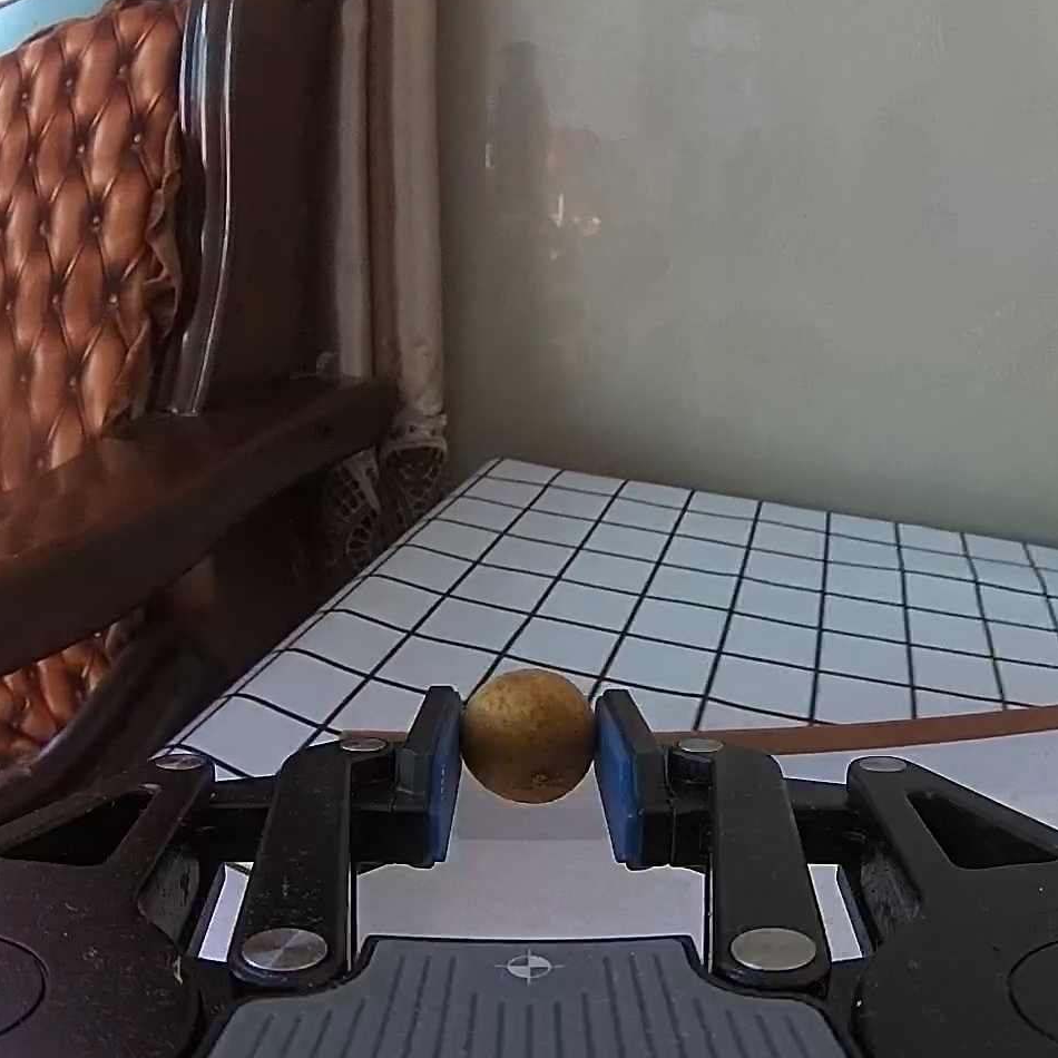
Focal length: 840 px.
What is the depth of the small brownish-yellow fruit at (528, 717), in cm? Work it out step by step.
True size ≈ 2.2 cm
Opposite edges: (528, 669), (528, 803)
Size in pixels = 803 - 669 = 134 px
Depth = focal length · true size / size in pixels = 840 · 2.2 / 134 = 13.8 cm
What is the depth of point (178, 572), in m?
0.38
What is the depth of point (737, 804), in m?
0.09
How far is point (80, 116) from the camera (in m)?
0.46
